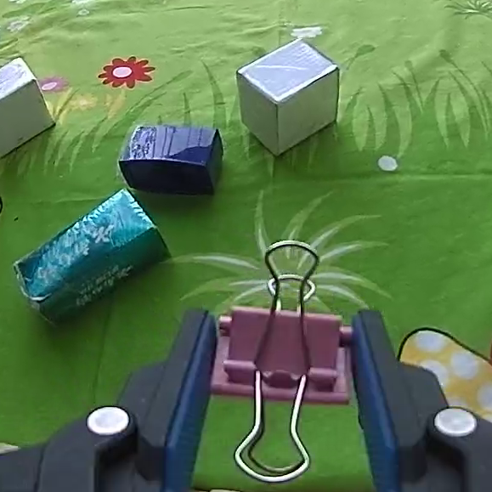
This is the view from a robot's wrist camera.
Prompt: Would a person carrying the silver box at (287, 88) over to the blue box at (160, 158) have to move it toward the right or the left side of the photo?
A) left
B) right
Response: A

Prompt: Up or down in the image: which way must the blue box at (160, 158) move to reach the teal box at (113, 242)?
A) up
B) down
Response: B

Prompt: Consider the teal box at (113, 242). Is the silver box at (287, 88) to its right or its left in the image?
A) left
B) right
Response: B

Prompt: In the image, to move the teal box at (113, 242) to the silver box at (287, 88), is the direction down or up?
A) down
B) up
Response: B

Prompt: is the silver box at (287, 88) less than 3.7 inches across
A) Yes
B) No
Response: A

